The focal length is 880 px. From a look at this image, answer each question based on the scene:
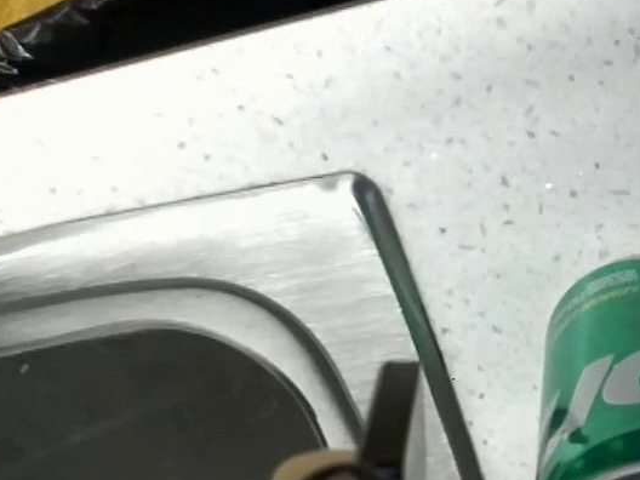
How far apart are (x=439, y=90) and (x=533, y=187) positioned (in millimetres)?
38

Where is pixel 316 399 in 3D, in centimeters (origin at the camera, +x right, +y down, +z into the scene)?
(-0.1, 5.3, 29.6)

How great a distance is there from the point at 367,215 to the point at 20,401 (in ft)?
0.988

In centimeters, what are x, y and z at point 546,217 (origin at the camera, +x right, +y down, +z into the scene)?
(6.5, -0.7, 25.0)

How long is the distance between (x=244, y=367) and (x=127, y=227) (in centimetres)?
6.0

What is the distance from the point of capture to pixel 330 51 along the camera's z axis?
0.826ft

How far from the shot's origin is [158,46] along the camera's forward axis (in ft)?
2.175

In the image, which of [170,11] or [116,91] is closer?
[116,91]

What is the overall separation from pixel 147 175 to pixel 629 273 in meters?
0.146

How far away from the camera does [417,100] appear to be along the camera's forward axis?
0.249 metres

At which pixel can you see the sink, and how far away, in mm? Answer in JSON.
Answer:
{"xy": [244, 235], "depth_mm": 276}

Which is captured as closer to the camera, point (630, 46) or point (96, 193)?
point (630, 46)

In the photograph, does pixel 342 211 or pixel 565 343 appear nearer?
pixel 565 343

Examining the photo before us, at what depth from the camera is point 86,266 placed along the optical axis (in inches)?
11.64

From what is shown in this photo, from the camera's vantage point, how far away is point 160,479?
0.491m

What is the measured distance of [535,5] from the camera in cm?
23.1

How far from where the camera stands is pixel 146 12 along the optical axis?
64.9 cm

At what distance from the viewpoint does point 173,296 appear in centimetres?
29.5
